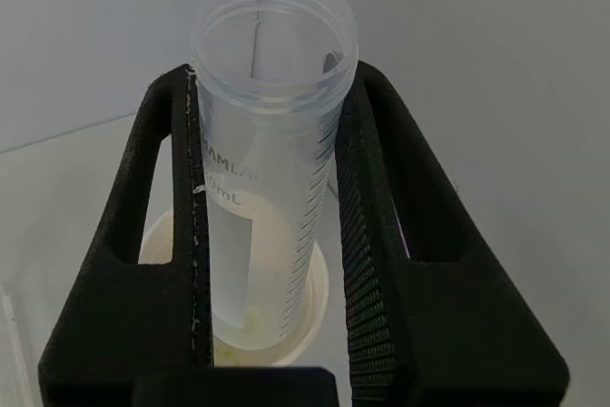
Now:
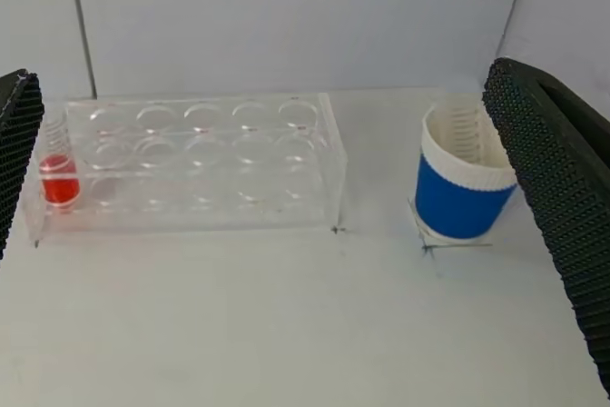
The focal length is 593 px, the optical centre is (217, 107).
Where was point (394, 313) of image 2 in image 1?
out of view
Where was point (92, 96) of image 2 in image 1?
out of view
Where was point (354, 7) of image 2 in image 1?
[16, 37]
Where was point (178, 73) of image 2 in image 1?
out of view
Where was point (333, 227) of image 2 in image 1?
out of view
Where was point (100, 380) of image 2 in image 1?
out of view
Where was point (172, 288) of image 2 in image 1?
out of view
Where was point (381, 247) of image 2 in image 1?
out of view
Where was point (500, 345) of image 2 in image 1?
out of view
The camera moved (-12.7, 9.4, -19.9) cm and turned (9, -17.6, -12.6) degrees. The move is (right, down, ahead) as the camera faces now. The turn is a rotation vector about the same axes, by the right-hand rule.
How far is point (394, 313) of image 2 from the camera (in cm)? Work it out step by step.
Same point in image 1: out of view, so can't triangulate
Estimated depth ~ 39.9 cm
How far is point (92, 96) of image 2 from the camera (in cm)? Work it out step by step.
Same point in image 1: out of view, so can't triangulate
Estimated depth ~ 59.3 cm
